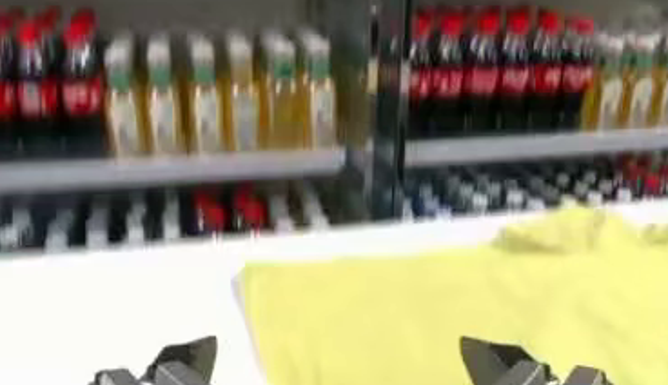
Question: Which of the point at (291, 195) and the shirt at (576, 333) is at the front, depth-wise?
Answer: The shirt at (576, 333).

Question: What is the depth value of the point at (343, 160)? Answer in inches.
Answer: About 45.2 inches.

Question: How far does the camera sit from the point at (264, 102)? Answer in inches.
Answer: About 43.8 inches.

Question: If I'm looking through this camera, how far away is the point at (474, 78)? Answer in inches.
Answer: About 47.2 inches.

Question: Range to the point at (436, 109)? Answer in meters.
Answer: About 1.204 meters.

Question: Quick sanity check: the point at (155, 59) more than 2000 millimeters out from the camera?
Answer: Nope.

